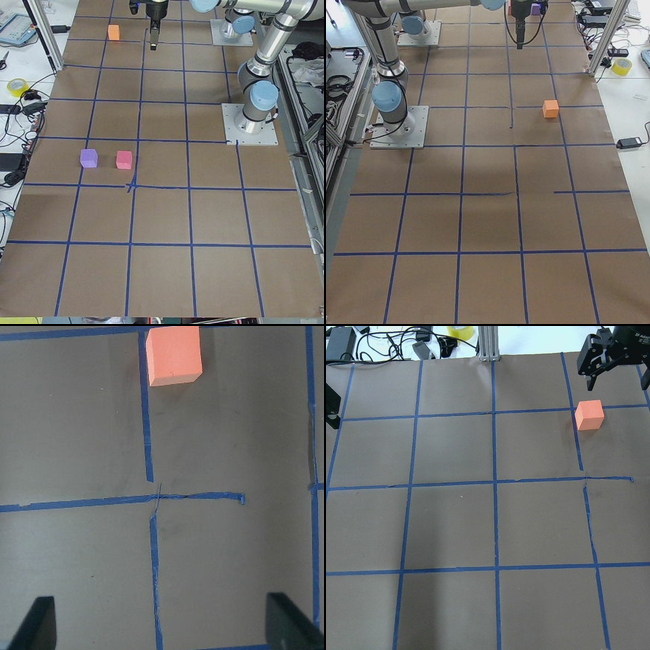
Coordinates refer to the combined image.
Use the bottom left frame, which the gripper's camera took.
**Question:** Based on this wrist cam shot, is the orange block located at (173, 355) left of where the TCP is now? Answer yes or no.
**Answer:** no

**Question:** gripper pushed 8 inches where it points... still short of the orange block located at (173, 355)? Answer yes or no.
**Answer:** yes

